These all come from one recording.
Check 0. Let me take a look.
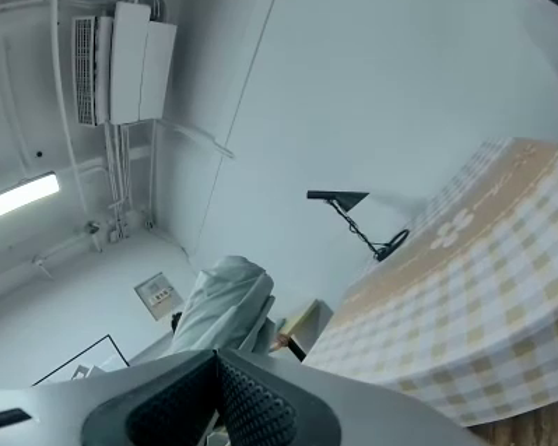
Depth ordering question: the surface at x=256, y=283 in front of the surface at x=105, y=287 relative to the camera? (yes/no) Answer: Yes.
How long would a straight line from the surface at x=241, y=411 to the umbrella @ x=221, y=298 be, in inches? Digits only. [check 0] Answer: 4.1
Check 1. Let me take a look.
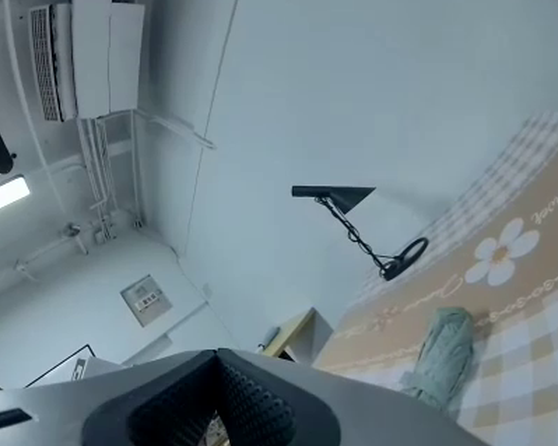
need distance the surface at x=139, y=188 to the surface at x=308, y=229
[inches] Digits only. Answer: 79.7
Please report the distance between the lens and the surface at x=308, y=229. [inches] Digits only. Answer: 48.5
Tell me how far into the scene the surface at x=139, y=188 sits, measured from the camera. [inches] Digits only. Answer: 82.8
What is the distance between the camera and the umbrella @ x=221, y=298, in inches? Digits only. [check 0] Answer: 6.6
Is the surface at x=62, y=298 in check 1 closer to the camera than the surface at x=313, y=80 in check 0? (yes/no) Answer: No.
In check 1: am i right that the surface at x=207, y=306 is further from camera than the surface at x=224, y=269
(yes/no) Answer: Yes.
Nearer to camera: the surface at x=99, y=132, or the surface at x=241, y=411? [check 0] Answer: surface at x=241, y=411
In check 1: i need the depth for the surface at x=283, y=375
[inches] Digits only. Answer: 2.9
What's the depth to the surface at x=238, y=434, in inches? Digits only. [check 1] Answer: 2.7
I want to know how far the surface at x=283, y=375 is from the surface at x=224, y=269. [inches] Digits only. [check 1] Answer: 76.7
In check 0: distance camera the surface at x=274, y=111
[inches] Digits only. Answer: 50.7
